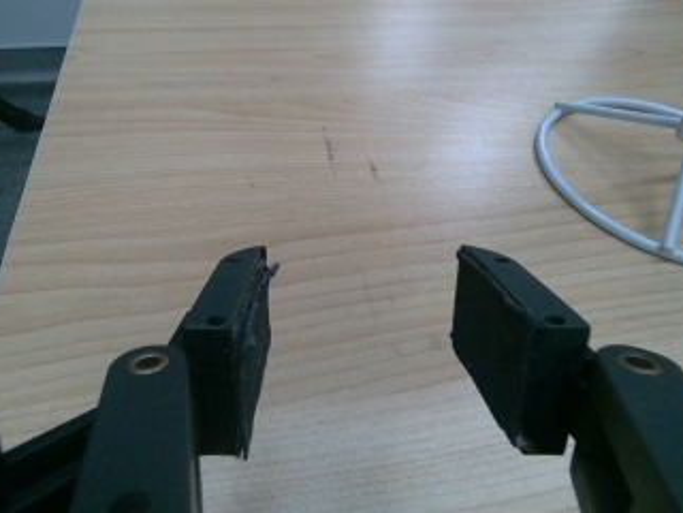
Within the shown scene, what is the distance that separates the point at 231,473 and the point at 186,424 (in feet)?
0.323

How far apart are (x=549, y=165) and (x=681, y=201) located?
0.060 metres

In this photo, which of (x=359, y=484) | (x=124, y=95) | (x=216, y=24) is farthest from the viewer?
(x=216, y=24)

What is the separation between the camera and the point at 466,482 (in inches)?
5.82

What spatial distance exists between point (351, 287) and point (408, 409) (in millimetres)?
54

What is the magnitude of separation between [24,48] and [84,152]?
4.451ft

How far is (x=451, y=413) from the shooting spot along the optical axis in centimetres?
16.2

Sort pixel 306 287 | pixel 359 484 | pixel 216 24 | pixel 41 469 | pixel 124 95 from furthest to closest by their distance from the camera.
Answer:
1. pixel 216 24
2. pixel 124 95
3. pixel 306 287
4. pixel 359 484
5. pixel 41 469

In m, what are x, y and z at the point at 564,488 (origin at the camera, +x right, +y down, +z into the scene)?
(0.071, 0.074, 0.150)

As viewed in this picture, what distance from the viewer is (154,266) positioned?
7.39 inches

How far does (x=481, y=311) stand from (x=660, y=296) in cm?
15.7

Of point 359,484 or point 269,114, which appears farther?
point 269,114

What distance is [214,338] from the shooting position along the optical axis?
0.233 ft

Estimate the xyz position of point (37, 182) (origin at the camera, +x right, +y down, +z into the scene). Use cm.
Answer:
(-14.4, -3.5, 21.1)

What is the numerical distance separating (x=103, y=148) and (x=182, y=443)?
0.721ft

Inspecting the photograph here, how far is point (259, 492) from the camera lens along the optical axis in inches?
5.46

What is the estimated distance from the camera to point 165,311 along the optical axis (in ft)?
0.574

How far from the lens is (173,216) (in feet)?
0.676

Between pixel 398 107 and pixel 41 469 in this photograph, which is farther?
pixel 398 107

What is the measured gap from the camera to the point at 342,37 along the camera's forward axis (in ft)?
1.091

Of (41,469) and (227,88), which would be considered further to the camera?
(227,88)

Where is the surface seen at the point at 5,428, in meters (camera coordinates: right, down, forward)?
(-0.107, 0.055, 0.141)

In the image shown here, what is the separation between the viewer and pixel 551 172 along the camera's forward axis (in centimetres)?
24.7
